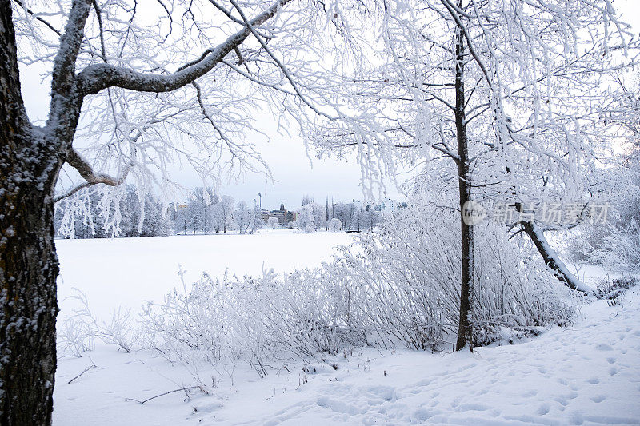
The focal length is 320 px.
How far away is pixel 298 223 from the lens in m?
70.0

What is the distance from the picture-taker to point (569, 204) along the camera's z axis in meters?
6.22

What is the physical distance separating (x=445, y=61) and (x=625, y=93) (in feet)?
13.0

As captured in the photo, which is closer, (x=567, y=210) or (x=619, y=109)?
(x=619, y=109)

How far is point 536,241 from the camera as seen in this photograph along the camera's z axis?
26.0ft

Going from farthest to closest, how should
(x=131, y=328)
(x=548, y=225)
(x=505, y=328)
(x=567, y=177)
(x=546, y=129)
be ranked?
(x=548, y=225) → (x=131, y=328) → (x=505, y=328) → (x=546, y=129) → (x=567, y=177)

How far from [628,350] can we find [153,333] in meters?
6.39

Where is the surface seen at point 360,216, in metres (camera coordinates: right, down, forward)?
(8.72, 0.86, 68.75)

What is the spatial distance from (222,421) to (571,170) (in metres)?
3.51

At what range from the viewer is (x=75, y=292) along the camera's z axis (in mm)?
10312

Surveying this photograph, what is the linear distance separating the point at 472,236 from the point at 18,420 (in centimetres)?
433

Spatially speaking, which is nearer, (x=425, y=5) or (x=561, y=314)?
(x=425, y=5)

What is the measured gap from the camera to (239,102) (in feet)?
12.9

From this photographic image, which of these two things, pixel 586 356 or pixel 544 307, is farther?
pixel 544 307

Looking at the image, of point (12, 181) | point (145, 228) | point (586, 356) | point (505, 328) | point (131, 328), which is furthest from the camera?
point (145, 228)

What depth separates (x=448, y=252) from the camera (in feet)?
16.4

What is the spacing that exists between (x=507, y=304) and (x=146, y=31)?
20.6 feet

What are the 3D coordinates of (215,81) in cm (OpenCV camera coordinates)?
(-128, -161, 389)

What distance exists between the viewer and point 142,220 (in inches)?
149

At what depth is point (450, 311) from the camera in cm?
497

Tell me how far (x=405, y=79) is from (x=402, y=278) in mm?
3562

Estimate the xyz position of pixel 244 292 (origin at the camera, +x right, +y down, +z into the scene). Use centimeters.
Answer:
(-119, 125, 502)

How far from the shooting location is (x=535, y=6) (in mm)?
2264
